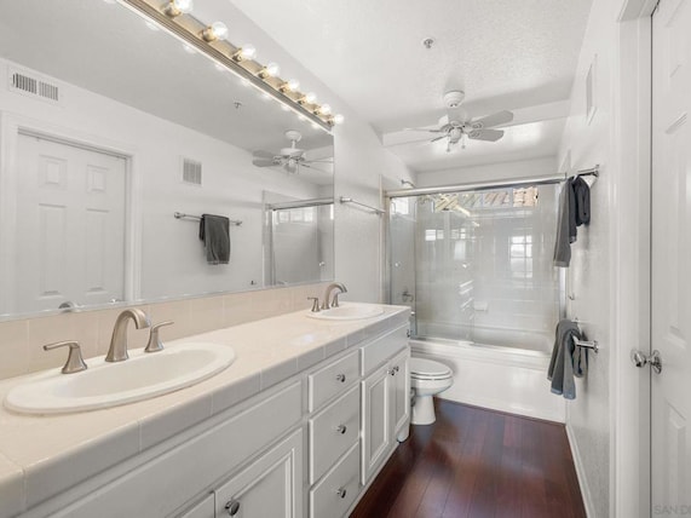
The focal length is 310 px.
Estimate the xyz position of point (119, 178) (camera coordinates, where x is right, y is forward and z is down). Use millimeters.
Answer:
(-799, 1132, -285)

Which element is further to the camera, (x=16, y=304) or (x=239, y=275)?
(x=239, y=275)

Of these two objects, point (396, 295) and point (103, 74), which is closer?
point (103, 74)

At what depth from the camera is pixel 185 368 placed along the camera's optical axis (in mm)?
1108

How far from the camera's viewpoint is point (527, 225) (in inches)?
122

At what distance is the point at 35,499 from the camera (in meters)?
0.53

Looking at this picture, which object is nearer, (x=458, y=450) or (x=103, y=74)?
(x=103, y=74)

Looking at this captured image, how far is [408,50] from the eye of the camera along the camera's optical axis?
1.82m

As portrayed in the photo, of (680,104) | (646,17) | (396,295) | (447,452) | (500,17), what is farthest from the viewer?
(396,295)

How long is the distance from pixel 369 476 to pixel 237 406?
3.60ft

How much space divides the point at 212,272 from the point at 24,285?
60cm

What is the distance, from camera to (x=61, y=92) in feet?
3.29

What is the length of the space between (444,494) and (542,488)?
54cm

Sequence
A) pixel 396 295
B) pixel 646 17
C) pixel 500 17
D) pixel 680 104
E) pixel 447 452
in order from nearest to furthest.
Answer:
pixel 680 104
pixel 646 17
pixel 500 17
pixel 447 452
pixel 396 295

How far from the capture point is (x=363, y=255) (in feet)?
8.75

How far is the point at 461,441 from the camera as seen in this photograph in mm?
2076

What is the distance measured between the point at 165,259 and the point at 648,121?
5.92ft

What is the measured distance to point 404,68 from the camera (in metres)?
1.99

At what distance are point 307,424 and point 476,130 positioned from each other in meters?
2.23

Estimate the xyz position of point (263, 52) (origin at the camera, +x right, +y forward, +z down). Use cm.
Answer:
(-45, 173, -114)

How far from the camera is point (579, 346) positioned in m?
1.57

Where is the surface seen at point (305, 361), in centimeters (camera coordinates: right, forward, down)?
(-14, 112, 37)

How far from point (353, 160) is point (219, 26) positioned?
1.30m
